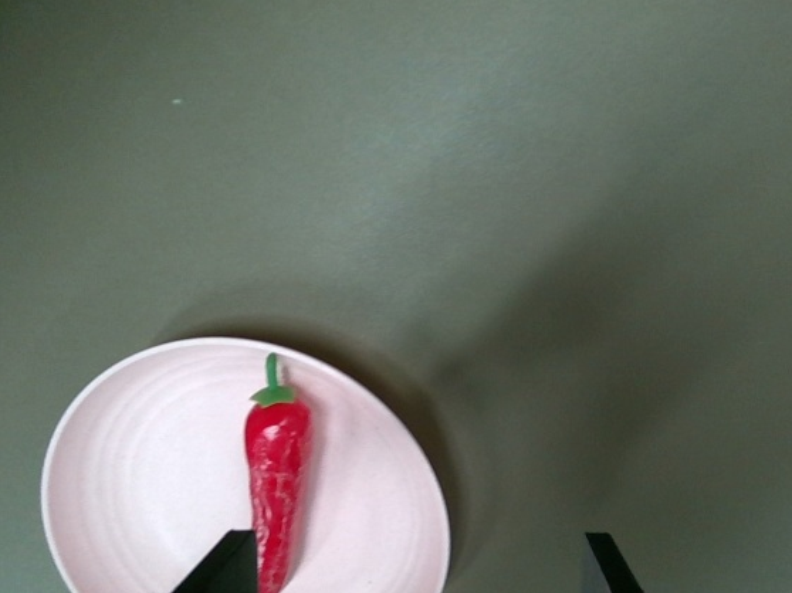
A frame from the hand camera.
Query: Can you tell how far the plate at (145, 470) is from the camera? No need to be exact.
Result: 0.27 meters
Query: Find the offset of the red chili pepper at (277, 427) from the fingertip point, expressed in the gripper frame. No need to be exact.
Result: left: 0.07 meters / up: 0.01 meters / forward: 0.08 meters
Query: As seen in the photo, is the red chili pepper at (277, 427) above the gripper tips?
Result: yep
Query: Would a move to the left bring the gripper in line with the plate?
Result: yep
